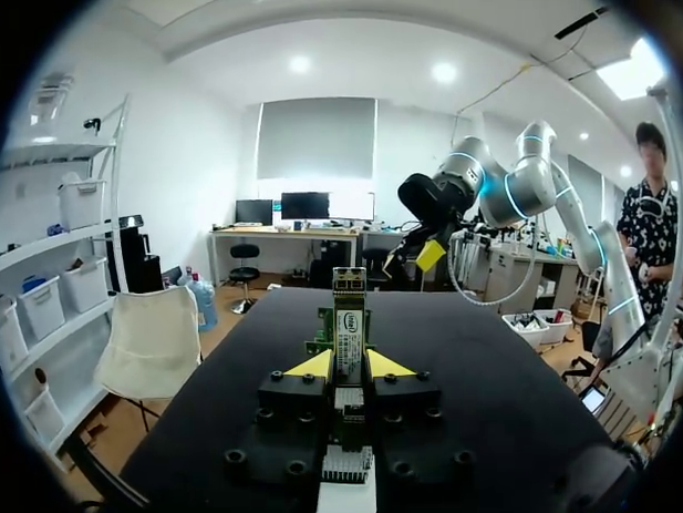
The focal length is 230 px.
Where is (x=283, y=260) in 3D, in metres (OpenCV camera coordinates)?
(-0.797, 0.058, 3.162)

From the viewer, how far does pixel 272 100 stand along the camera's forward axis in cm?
270.0

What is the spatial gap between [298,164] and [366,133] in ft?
3.304

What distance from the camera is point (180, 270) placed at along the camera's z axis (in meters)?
2.048

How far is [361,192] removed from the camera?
2.900m

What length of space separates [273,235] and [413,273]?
1767 mm

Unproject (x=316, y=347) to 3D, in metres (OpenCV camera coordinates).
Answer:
(-0.023, 0.081, 0.197)

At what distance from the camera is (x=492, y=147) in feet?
8.151

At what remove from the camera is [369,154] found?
283.8 centimetres

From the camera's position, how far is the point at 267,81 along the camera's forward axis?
84.72 inches

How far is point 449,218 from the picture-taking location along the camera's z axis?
12.02 inches

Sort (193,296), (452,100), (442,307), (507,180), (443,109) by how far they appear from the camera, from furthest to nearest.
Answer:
1. (443,109)
2. (452,100)
3. (193,296)
4. (442,307)
5. (507,180)

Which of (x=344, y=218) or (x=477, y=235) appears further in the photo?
(x=344, y=218)

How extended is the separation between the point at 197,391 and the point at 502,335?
2.105 feet

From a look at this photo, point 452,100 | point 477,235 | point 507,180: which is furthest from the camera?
point 452,100

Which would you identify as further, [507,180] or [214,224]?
[214,224]

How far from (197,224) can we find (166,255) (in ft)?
1.941

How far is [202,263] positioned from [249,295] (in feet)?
2.395

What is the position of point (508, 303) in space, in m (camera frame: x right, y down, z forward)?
(1.434, 0.389, 1.599)

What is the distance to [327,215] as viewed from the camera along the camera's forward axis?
285.6 centimetres

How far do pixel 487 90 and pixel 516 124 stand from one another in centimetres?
100.4

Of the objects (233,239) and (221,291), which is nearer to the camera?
(221,291)

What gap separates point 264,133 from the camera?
2.887 m
